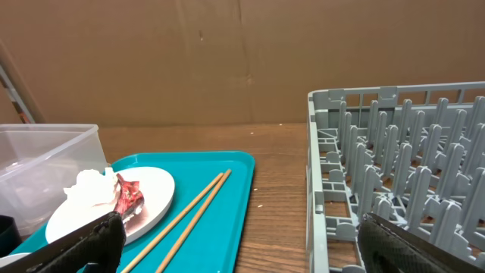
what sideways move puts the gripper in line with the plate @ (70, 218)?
That's 10.4 inches to the left.
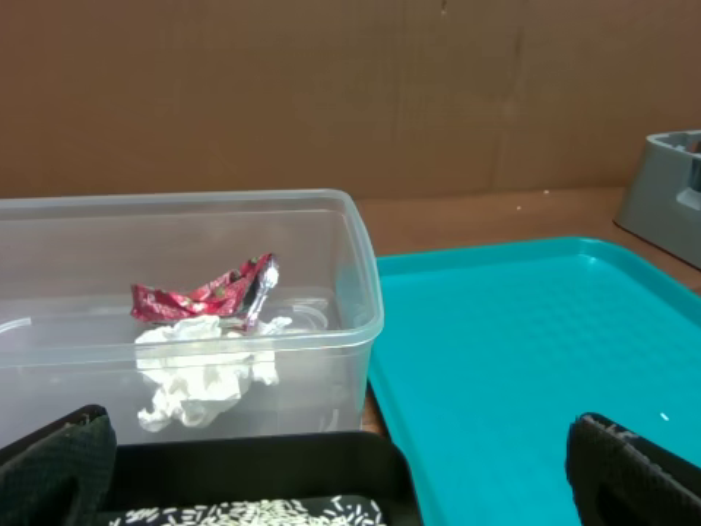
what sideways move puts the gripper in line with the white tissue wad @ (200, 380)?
That's 2.7 inches to the left.
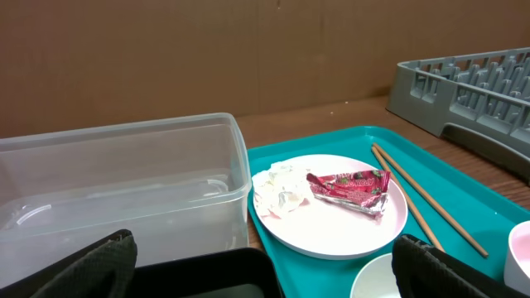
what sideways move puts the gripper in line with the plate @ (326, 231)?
That's 2.7 inches to the right.
